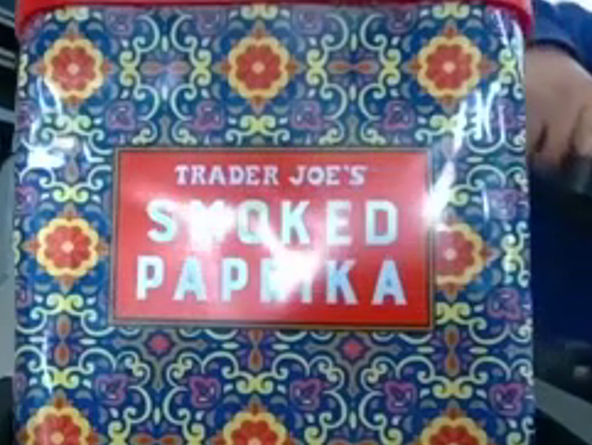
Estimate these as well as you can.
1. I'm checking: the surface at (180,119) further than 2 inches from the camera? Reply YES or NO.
YES
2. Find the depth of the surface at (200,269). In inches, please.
The surface at (200,269) sits about 3.5 inches away.
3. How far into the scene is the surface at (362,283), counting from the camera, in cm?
The camera is 9.2 centimetres from the surface at (362,283).
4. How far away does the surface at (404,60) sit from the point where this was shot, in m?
About 0.095 metres from the camera.
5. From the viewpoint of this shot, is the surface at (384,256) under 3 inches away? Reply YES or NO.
NO
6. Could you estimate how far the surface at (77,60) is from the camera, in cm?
Estimated at 9.2 centimetres.
